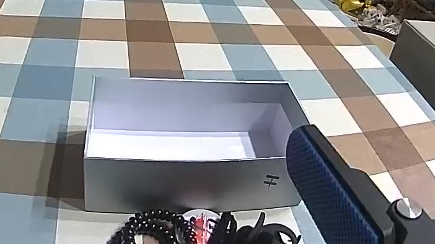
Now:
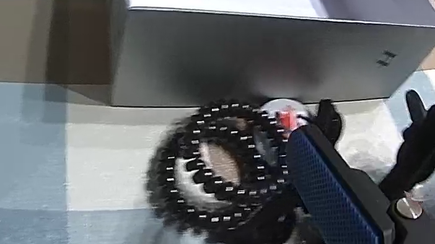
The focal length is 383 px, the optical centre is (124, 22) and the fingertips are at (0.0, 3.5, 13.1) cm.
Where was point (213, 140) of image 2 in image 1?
[147, 233]
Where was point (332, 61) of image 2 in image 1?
[234, 185]
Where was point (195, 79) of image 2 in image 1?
[138, 197]
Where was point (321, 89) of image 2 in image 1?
[229, 202]
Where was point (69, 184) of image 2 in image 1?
out of view
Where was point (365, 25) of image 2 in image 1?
[254, 160]
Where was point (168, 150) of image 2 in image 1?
[117, 237]
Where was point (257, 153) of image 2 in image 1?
[175, 241]
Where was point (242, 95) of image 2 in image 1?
[171, 206]
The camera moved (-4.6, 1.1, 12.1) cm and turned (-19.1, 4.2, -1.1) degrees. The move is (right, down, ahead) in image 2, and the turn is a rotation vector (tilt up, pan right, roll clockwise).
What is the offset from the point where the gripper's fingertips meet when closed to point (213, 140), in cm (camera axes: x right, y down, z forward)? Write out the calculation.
Same point in image 1: (147, 233)
Lens distortion: significant, but it mostly cancels in the depth
Without the rotation = (147, 233) rotated by (19.1, -4.2, 1.1) degrees = (115, 88)
Parallax in x = 115 - 213 = -98 px
Pixels from centre = 115 - 124 = -9 px
Depth = (focal length · move right - pixels from centre · move ahead) / parallax = (383 · (-4.6) - (-9) · 12.1) / (-98) = (-1761.8 - (-108.9)) / (-98) = -1652.9 / (-98) = 16.9 cm
Right of the camera ≈ 4.1 cm
Down from the camera ≈ 5.5 cm
From the fingertips = (right, down, depth) - fingertips = (4.1, 5.5, 16.9) - (0.0, 3.5, 13.1) = (4.1, 2.0, 3.8) cm
If I closed now, would that point be between the fingertips? no
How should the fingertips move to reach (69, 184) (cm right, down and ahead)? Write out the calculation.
Same point in image 1: out of view, so can't triangulate
Estimated depth ≈ 14.8 cm
Right of the camera ≈ -2.3 cm
Down from the camera ≈ 6.8 cm
From the fingertips = (right, down, depth) - fingertips = (-2.3, 6.8, 14.8) - (0.0, 3.5, 13.1) = (-2.3, 3.3, 1.7) cm
If I closed now, would that point be between the fingertips? no
